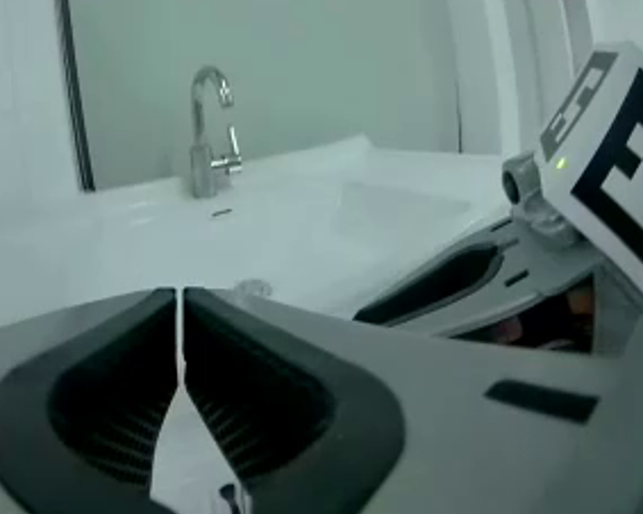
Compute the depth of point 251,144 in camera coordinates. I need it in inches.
35.4 inches or so.

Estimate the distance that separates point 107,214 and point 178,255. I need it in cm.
Approximately 16.3 centimetres.

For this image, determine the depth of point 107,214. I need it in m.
Depth: 0.566 metres.

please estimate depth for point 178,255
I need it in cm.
About 58.5 centimetres.

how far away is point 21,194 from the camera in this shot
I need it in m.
Looks like 0.469 metres.

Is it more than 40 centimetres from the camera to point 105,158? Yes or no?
Yes

